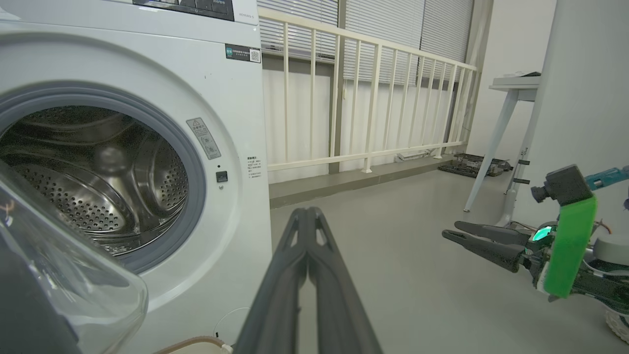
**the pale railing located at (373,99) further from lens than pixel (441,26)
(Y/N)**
N

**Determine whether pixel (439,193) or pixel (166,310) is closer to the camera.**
Pixel (166,310)

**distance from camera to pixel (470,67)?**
2.38 m

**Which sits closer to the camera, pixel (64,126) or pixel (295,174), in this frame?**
Pixel (64,126)

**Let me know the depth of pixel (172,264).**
0.47 m

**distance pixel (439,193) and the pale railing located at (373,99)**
0.80 m

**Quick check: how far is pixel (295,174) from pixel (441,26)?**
1.91 m

